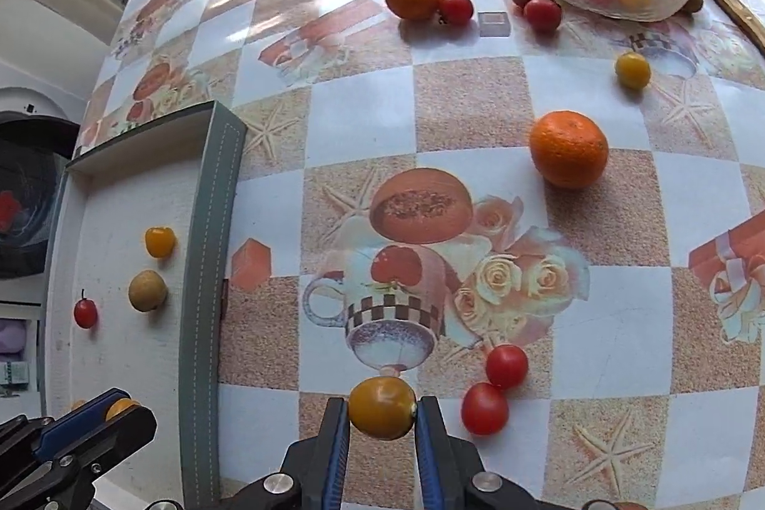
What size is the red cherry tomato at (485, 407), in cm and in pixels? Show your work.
Physical size ≈ 2.3 cm
Endpoints: (485, 382), (485, 435)
Apparent size = 435 - 382 = 53 px
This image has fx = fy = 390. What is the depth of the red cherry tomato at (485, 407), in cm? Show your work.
Distance from the camera = focal length * physical size / apparent size = 390 * 2.3 / 53 = 16.9 cm
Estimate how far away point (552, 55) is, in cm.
17.1
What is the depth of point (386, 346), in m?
0.192
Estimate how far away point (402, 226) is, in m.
0.192
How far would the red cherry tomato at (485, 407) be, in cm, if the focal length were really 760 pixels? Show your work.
Distance from the camera = focal length * physical size / apparent size = 760 * 2.3 / 53 = 33.0 cm
